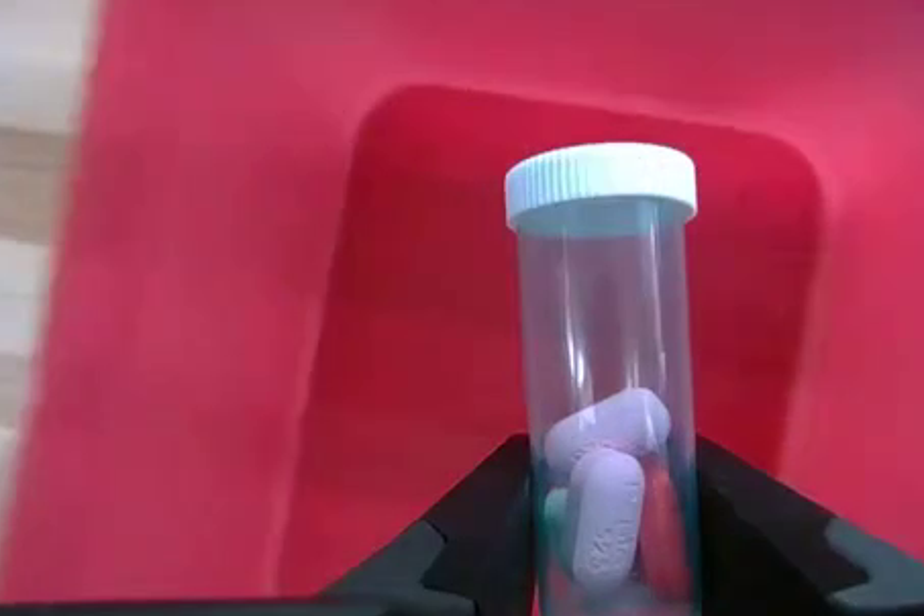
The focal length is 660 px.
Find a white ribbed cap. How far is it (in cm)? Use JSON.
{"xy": [604, 170], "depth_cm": 8.6}
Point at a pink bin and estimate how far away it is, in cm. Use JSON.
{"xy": [282, 349], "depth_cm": 15.4}
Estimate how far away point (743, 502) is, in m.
0.078
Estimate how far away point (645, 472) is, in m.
0.084
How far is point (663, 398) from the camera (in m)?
0.086
